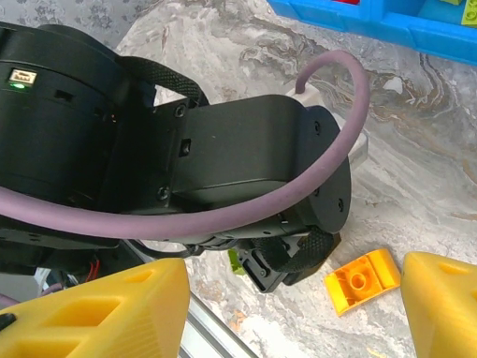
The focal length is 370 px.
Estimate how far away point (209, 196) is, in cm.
13.8
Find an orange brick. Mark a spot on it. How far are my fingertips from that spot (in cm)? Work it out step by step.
Where the fingertips would meet: at (294, 272), depth ≈ 9.3 cm
Orange brick: at (364, 278), depth ≈ 29.3 cm
Forward = object depth - fingertip depth = 29.3 - 9.3 = 20.0 cm
Right of the fingertips ≈ 5.9 cm
Down from the fingertips ≈ 8.2 cm
Distance = sqrt(forward^2 + right^2 + down^2) = sqrt(20.0^2 + 5.9^2 + 8.2^2) = 22.4 cm
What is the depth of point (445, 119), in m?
0.341
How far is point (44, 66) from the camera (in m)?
0.132
